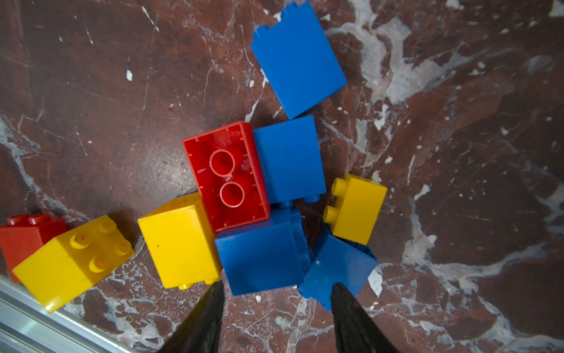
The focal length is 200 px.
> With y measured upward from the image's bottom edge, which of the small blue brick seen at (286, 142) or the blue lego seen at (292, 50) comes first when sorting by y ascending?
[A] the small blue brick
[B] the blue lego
A
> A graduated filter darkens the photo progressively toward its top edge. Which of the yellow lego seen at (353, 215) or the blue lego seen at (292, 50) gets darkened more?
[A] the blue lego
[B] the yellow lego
A
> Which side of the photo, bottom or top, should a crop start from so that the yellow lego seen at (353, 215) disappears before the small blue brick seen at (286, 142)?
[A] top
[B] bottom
B
